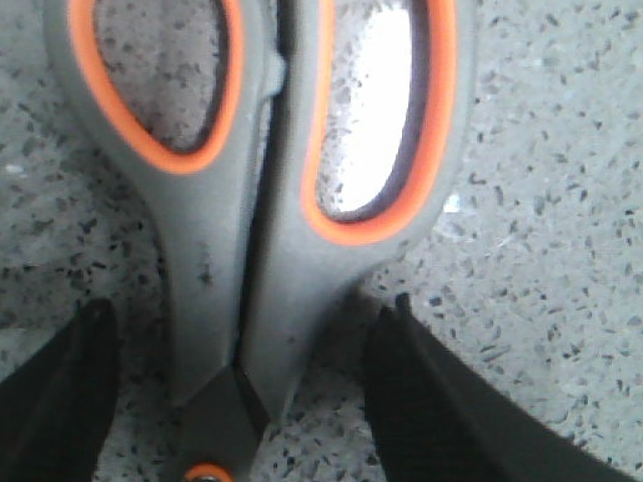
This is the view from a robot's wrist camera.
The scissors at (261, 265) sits 1.6 centimeters from the gripper's fingertips.
